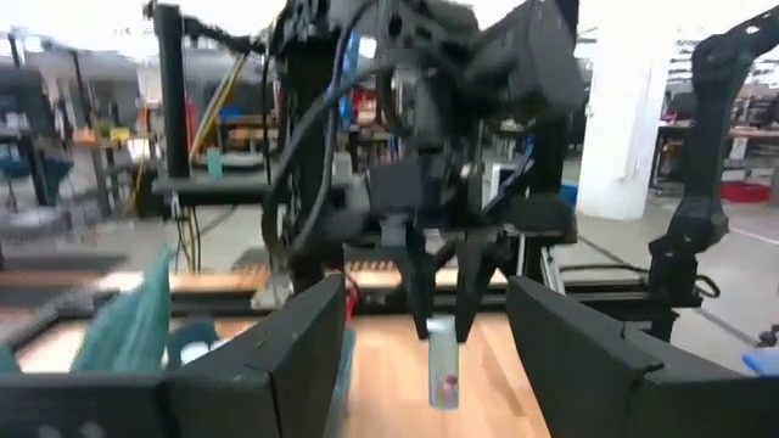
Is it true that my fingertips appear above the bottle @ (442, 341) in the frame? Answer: yes
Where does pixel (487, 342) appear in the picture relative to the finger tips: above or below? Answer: below
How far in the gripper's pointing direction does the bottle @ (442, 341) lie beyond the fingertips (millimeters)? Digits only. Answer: 139
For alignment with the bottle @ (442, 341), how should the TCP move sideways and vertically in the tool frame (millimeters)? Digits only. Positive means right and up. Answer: [+25, -120]
